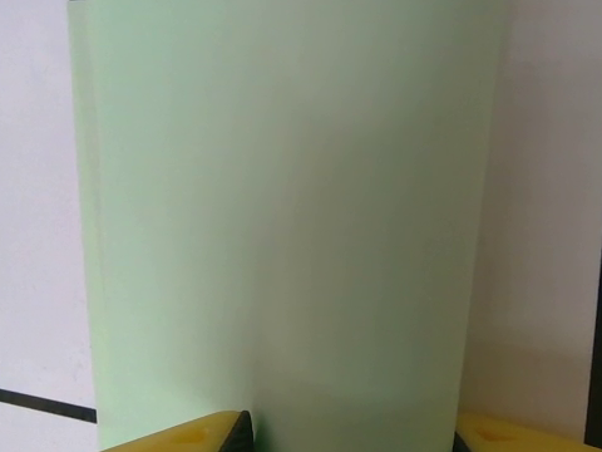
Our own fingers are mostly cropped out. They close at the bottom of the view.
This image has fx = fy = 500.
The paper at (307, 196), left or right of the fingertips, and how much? left by 0.6 centimeters
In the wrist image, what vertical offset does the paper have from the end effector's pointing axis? up by 4.2 centimeters
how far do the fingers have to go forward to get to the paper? about 1.4 centimeters
